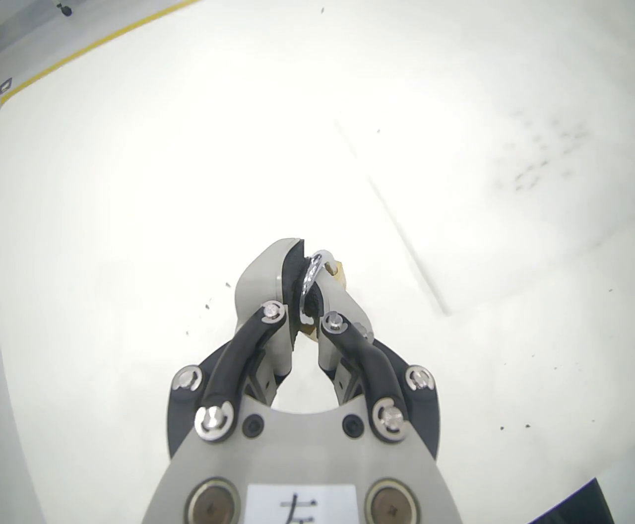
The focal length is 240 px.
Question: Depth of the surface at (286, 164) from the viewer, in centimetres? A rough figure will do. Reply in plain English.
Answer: The surface at (286, 164) sits 21 centimetres from the camera.

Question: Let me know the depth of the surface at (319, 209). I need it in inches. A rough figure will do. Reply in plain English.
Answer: The camera is separated from the surface at (319, 209) by 8 inches.

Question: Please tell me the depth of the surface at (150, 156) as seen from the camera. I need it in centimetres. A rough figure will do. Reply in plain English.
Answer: The camera is separated from the surface at (150, 156) by 22 centimetres.

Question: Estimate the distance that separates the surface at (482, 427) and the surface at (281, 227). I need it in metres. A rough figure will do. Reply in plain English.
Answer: The actual distance between the surface at (482, 427) and the surface at (281, 227) is close to 0.21 metres.

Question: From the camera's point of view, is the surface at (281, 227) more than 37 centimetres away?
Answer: no

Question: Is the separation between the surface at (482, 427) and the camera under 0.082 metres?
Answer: no

